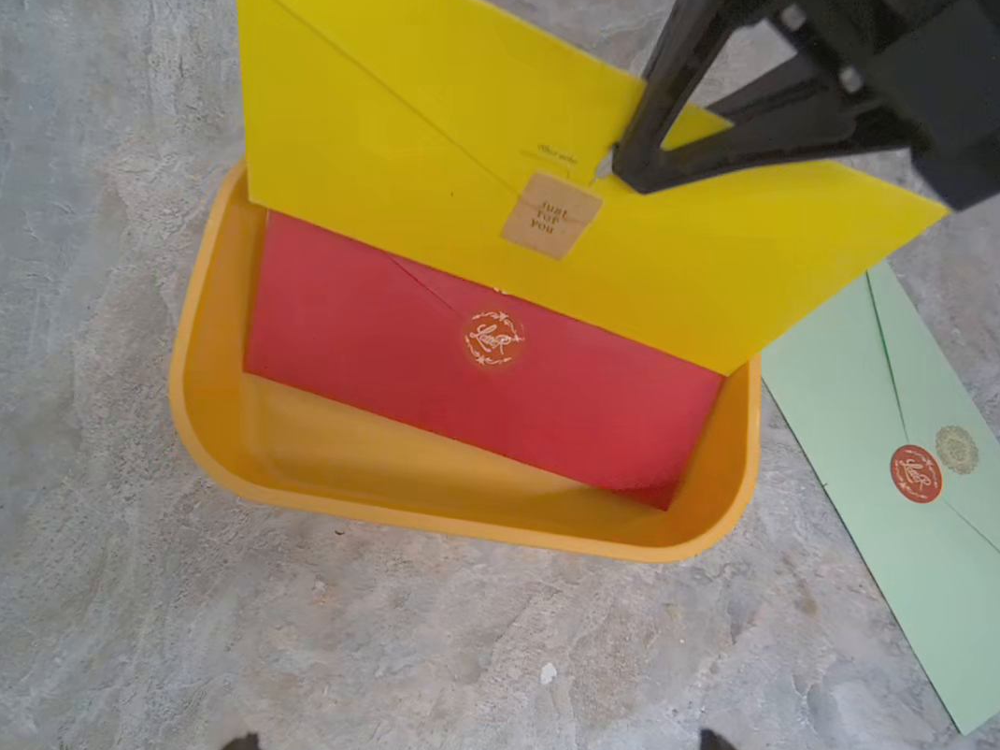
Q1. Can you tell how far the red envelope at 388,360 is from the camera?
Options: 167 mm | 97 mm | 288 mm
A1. 288 mm

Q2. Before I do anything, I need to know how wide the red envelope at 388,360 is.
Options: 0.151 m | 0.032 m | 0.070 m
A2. 0.070 m

